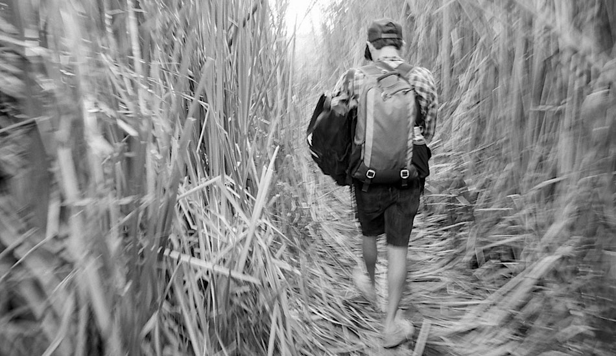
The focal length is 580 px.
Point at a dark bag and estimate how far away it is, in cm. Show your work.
Pixel: (331, 139)
Opposite edges: (325, 94), (337, 184)
Apparent span = √((337 - 325)² + (184 - 94)²) = 91 px
Actual span ≈ 47.3 cm
Distance = focal length × actual span / apparent span = 580 × 47.3 / 91 = 301.5 cm
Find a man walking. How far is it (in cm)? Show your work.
Pixel: (394, 195)
Opposite edges: (389, 19), (389, 345)
Apparent span = 345 - 19 = 326 px
Actual span ≈ 169.4 cm
Distance = focal length × actual span / apparent span = 580 × 169.4 / 326 = 301.4 cm
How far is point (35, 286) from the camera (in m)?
1.664
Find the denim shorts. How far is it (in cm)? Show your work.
Pixel: (388, 211)
Opposite edges: (355, 197), (412, 222)
Apparent span = √((412 - 355)² + (222 - 197)²) = 62 px
Actual span ≈ 32.5 cm
Distance = focal length × actual span / apparent span = 580 × 32.5 / 62 = 304.0 cm
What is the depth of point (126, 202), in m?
1.811
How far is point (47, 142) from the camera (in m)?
1.660
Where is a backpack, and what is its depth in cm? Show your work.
Pixel: (385, 128)
Opposite edges: (381, 182), (388, 66)
Apparent span = √((388 - 381)² + (182 - 66)²) = 116 px
Actual span ≈ 57.3 cm
Distance = focal length × actual span / apparent span = 580 × 57.3 / 116 = 286.5 cm
